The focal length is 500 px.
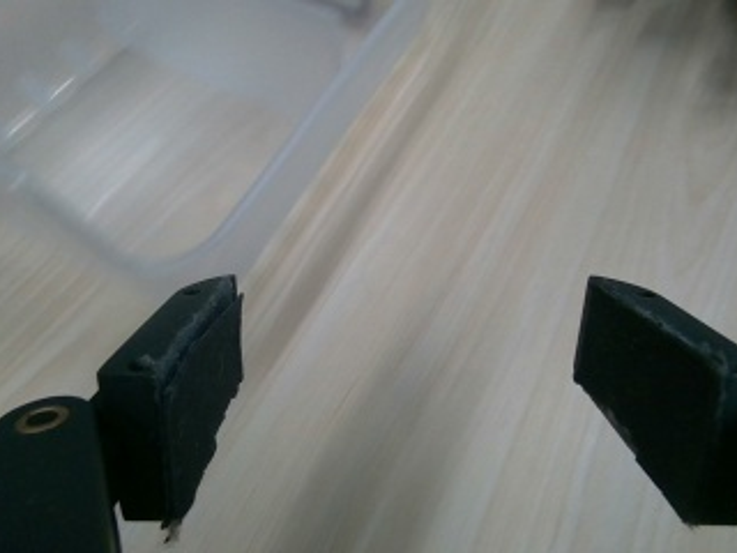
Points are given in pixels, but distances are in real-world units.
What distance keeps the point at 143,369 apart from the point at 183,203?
0.155 meters

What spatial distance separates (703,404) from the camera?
7.1 centimetres

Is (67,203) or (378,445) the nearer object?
(378,445)

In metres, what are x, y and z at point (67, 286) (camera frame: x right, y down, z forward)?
(-0.114, 0.004, 0.188)

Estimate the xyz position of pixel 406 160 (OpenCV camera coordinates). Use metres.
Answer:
(0.017, -0.053, 0.228)

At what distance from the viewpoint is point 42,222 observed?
0.200 meters

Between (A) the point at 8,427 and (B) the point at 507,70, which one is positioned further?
(B) the point at 507,70

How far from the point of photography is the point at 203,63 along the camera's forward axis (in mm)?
248

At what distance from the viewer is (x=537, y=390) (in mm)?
183

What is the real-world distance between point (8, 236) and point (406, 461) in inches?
6.94

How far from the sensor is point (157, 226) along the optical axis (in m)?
0.203

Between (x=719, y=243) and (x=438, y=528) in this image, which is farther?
(x=719, y=243)

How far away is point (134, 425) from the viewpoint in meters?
0.067

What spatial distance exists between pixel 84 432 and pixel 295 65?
0.228 metres

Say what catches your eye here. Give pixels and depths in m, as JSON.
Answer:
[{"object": "container", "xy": [164, 114], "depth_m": 0.231}]

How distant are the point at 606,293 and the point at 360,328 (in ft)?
0.358

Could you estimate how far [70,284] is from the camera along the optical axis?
188mm

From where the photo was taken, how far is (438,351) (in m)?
0.187
